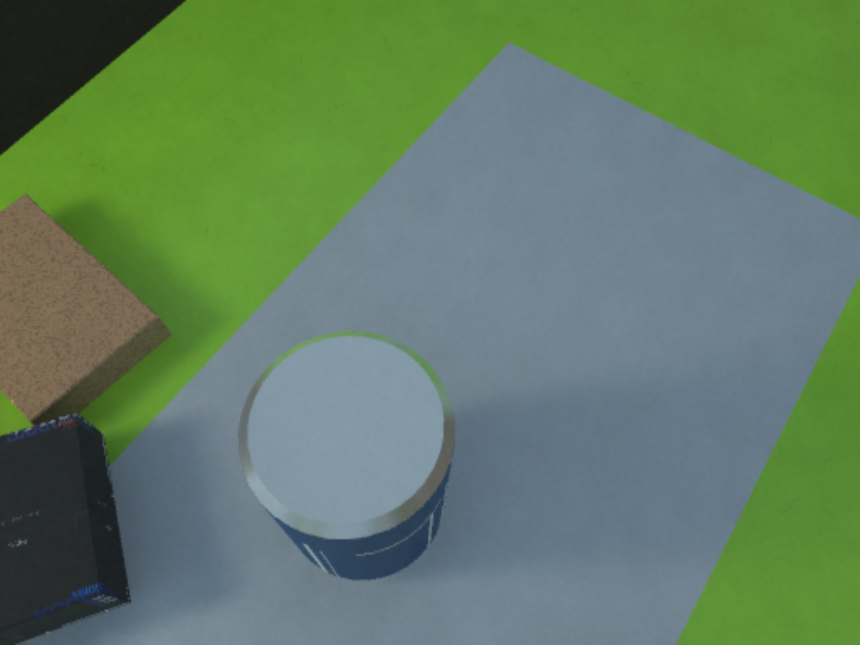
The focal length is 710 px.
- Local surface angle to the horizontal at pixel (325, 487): 0 deg
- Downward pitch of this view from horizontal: 63 deg
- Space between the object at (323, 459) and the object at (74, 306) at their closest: 0.099 meters
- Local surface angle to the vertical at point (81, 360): 90 deg
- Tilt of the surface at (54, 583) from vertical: 90 deg
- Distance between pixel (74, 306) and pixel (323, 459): 0.196 meters
